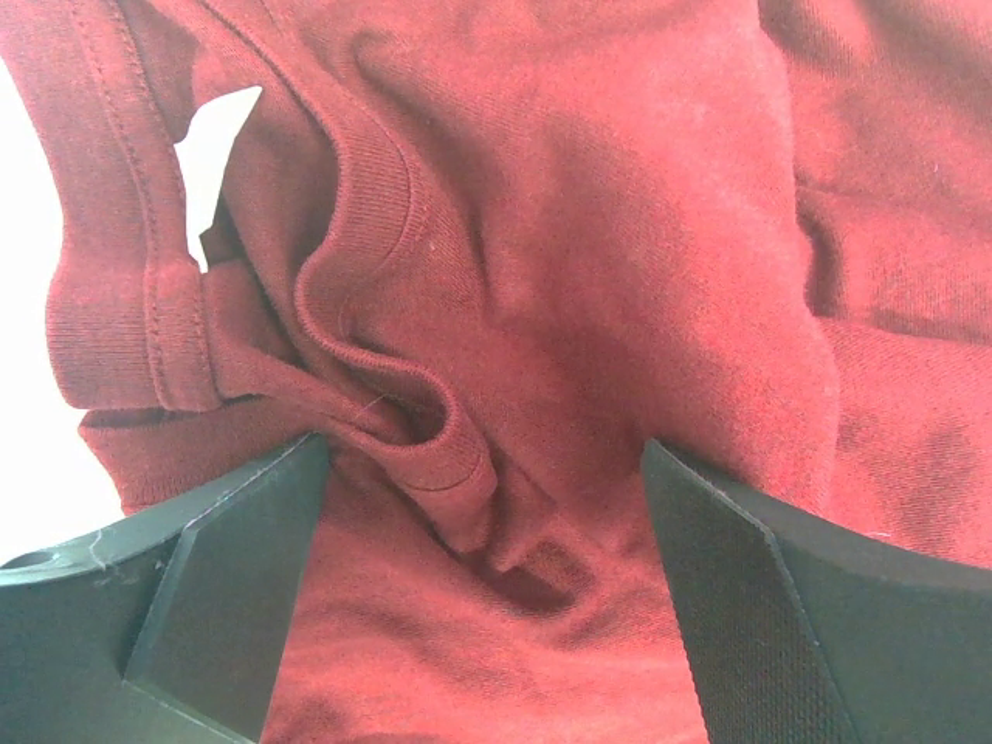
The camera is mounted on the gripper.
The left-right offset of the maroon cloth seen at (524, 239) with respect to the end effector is 0.9 centimeters to the right.
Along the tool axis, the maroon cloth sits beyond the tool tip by 1.7 centimeters.
